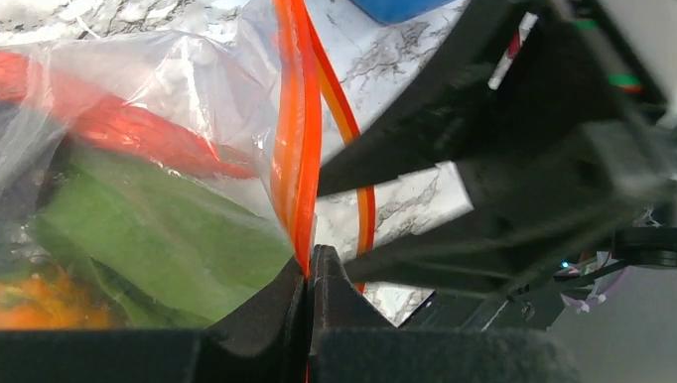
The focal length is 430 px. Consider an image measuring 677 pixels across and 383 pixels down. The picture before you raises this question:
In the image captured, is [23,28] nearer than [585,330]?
Yes

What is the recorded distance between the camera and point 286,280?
108 millimetres

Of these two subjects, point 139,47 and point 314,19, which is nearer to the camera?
point 139,47

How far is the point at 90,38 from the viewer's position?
26.7cm

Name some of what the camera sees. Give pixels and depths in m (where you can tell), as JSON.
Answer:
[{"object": "fake food", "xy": [158, 235], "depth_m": 0.221}, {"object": "orange zip strip", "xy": [295, 106]}]

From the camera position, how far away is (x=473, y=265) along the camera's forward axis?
170mm

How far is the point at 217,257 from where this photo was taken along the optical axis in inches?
9.18

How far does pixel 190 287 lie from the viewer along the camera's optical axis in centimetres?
22.2

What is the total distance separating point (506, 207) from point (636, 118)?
1.69 inches

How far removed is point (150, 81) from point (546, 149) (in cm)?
23.2

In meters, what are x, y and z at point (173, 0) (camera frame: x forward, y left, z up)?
(0.295, 0.114, 0.131)

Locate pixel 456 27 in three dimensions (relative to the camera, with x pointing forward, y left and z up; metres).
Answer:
(0.161, -0.044, 0.061)

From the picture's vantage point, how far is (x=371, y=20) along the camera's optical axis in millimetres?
381

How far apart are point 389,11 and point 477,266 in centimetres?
25.6

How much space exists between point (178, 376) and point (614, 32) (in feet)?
0.508

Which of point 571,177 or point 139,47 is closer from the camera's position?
point 571,177

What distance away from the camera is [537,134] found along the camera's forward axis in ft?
0.514

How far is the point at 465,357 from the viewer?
0.032 metres
